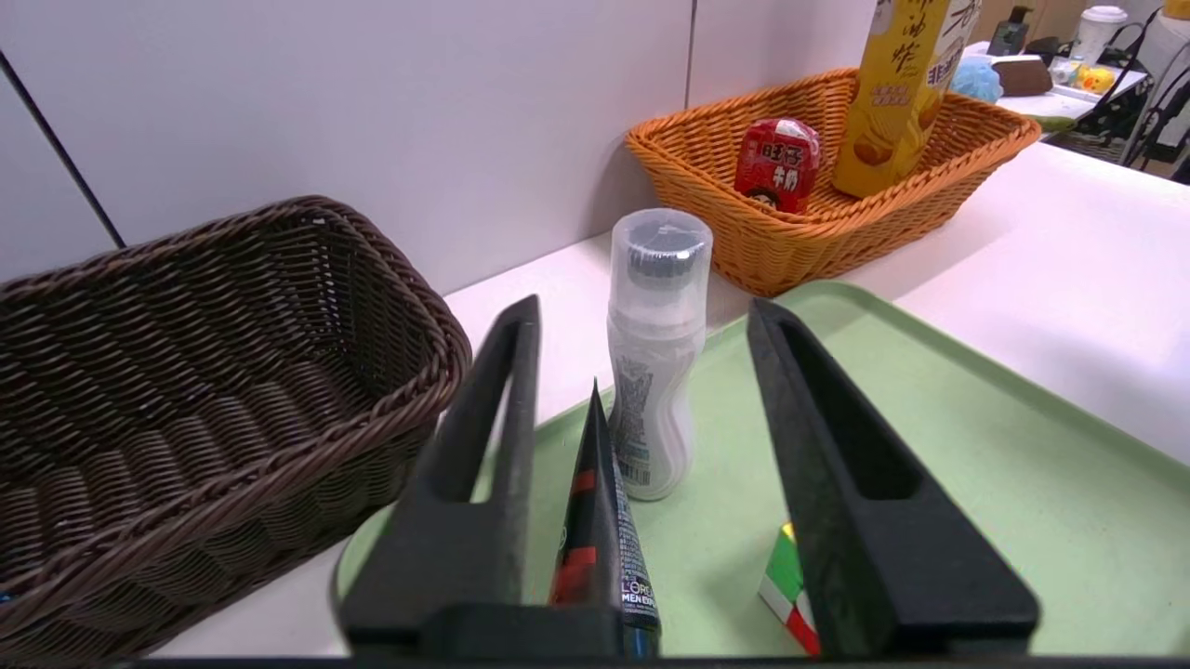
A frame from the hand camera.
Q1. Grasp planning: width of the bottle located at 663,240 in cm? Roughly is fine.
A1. Looks like 4 cm.

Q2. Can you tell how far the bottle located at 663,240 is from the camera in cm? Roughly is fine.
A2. Roughly 23 cm from the viewpoint.

